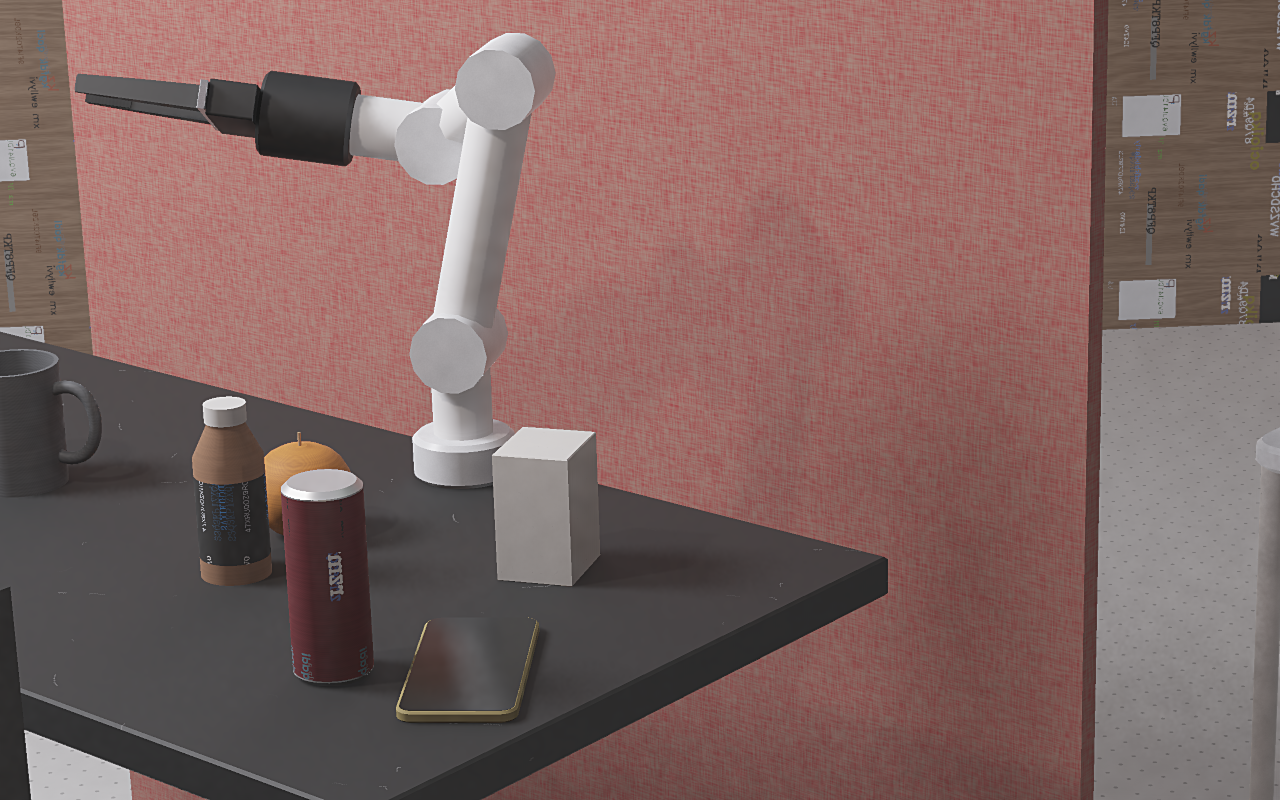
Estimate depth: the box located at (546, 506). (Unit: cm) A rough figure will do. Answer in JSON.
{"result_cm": 211}
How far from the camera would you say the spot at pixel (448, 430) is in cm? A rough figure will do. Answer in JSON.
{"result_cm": 233}
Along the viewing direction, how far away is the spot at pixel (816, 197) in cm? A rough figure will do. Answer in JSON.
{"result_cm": 244}
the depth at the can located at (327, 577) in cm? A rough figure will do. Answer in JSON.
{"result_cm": 194}
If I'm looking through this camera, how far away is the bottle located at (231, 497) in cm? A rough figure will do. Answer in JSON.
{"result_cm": 212}
